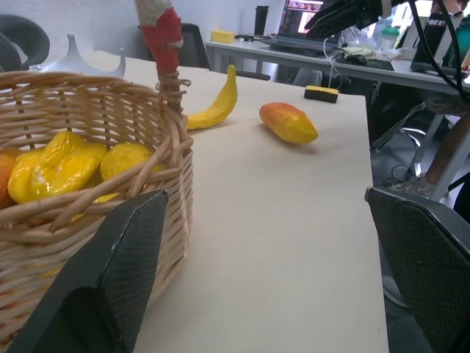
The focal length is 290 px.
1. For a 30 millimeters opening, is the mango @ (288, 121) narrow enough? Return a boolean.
false
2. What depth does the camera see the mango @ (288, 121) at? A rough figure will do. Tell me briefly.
It's 397 millimeters away.
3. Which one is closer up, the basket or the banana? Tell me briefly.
Closer: the basket
